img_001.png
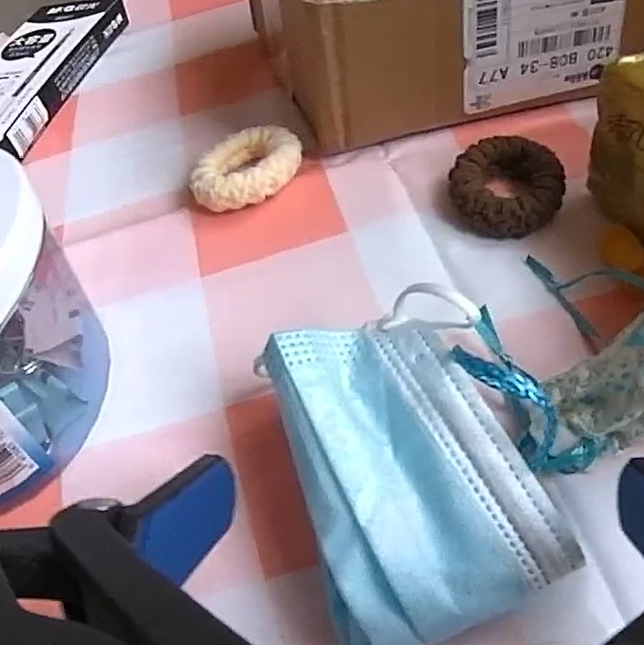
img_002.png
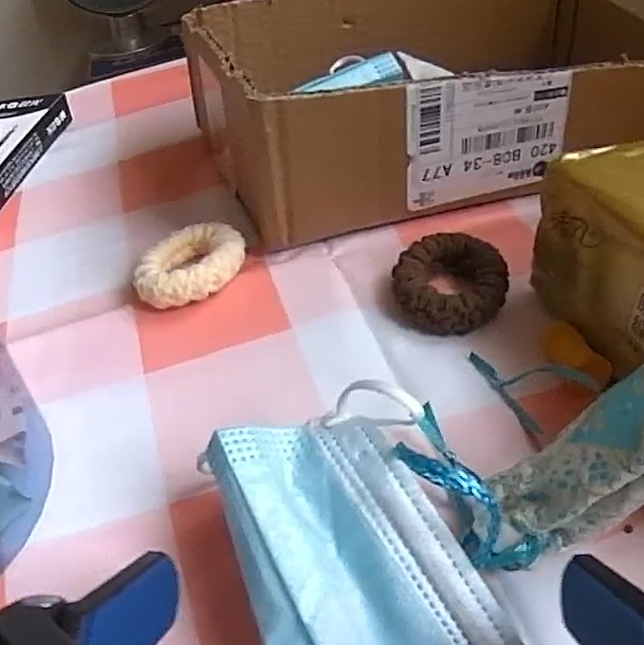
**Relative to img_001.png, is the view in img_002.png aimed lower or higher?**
higher

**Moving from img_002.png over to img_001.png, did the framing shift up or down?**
down

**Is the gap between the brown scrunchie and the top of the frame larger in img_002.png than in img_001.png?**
yes

